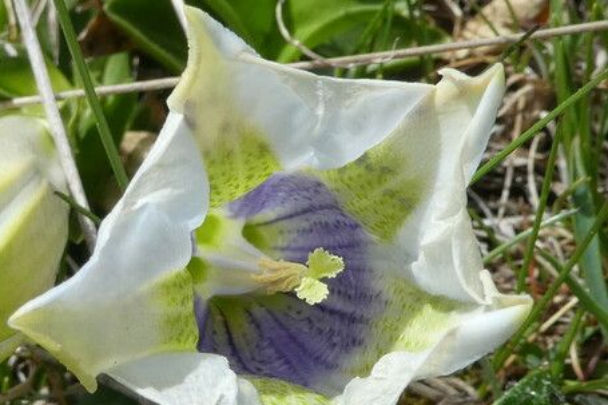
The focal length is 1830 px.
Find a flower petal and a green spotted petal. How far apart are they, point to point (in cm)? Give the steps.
Flower petal: pixel (130, 272), depth ≈ 16.2 cm
Green spotted petal: pixel (273, 112), depth ≈ 17.0 cm
Gap in the image plane ≈ 2.0 cm
Depth gap = 17.0 − 16.2 = 0.8 cm
Straight-line distance = √(gap in the image plane² + depth gap²) = √(2.0² + 0.8²) = 2.2 cm
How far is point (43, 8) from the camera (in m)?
0.234
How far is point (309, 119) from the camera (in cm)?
17.1
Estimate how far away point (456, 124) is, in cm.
17.2
